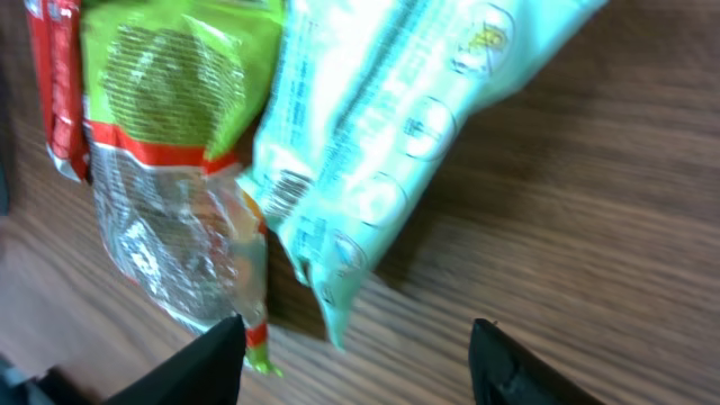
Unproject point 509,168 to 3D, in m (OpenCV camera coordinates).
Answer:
(0.045, -0.010, 0.108)

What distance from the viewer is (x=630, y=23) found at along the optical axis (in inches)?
3.45

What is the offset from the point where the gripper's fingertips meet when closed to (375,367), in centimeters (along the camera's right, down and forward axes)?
(0.8, 3.3, 5.5)

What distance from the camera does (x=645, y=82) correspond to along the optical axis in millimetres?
89

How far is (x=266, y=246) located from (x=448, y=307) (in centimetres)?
7.5

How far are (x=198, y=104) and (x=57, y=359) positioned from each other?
34.9 cm

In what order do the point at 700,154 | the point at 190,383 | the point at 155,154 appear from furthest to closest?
the point at 155,154
the point at 700,154
the point at 190,383

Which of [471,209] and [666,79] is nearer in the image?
[666,79]

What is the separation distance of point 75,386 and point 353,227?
37.8 cm

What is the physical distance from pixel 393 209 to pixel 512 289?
5.7 centimetres

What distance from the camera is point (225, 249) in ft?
0.463

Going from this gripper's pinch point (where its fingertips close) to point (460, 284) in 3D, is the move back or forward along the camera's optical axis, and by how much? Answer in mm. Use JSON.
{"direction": "forward", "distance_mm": 29}

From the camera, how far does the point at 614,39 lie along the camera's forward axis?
90mm

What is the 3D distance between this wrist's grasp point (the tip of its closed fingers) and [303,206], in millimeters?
39

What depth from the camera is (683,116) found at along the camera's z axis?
0.087 m

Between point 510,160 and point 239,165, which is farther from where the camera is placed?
point 239,165

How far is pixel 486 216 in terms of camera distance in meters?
0.115

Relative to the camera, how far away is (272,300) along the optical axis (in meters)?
0.171

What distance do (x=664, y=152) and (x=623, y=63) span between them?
0.080 ft

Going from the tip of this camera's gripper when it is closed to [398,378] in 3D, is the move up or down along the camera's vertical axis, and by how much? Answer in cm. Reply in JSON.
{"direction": "down", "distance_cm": 3.6}

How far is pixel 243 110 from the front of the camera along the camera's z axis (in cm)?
12.5

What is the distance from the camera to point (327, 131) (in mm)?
94

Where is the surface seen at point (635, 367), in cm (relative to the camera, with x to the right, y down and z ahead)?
(7.9, 4.7, 10.3)

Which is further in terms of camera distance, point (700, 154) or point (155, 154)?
point (155, 154)

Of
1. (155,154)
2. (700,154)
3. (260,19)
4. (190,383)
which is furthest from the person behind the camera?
(155,154)

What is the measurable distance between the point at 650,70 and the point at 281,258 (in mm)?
141

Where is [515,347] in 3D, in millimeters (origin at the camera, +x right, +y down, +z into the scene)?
(33, 30, 75)
